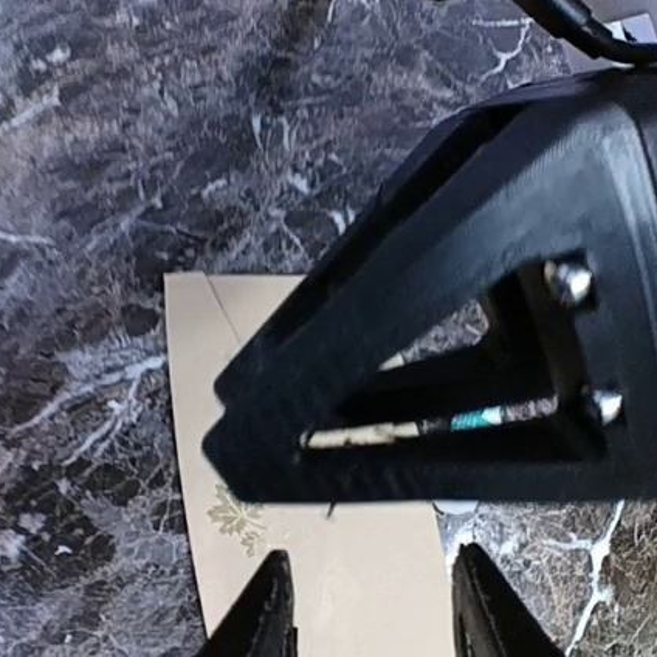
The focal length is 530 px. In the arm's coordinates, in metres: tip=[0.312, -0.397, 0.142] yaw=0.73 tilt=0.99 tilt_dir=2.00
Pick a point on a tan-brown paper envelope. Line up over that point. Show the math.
Tan-brown paper envelope: pixel (371, 580)
Where the gripper would land: (251, 561)
Gap right in the image ≈ 0.051 m
Gap up in the image ≈ -0.007 m
Image right, in the arm's axes = (cos(yaw), sin(yaw)) = (cos(0.73), sin(0.73)) = (0.745, 0.667)
Image up, in the arm's axes = (-sin(yaw), cos(yaw)) = (-0.667, 0.745)
Move = gap right * image right + gap up * image up = 0.051 * (0.745, 0.667) + (-0.007) * (-0.667, 0.745) = (0.043, 0.029) m
Target = tip + move = (0.312, -0.397) + (0.043, 0.029) = (0.355, -0.368) m
Length of the move = sqrt(0.043^2 + 0.029^2) = 0.052 m
Already lined up (within 0.02 m)? 0.052 >= 0.02, so no
